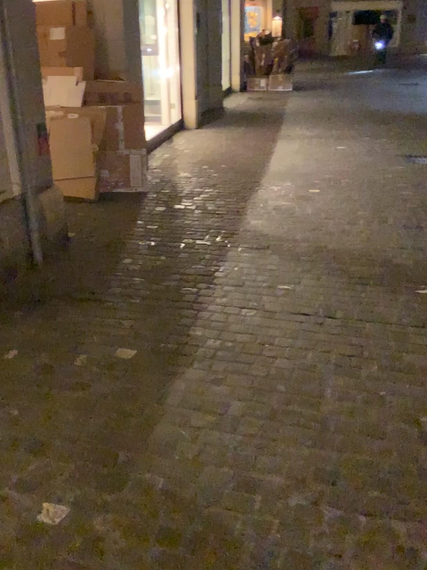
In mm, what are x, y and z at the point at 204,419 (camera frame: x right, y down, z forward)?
(-36, 518, 2406)

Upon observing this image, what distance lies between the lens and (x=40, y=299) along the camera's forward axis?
3446 millimetres

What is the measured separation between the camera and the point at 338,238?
177 inches

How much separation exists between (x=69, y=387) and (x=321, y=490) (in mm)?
1138

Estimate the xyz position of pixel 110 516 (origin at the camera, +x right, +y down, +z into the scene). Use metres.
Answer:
(-0.31, 0.70, 1.91)

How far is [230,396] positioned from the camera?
2558 mm

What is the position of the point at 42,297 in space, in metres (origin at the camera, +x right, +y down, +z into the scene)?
(-0.96, 0.07, 3.48)

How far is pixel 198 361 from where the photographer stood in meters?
2.82

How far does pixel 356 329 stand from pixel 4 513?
1.87 metres

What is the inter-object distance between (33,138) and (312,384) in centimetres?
245

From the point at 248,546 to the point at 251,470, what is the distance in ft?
1.13

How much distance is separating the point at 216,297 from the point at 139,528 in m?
1.76

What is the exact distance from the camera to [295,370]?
2.75m

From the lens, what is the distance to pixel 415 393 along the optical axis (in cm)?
257

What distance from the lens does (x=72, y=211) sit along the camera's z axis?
4.77 metres

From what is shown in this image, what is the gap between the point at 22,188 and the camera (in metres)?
3.75

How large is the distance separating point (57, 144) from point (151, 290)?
150cm

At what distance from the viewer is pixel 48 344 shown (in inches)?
117
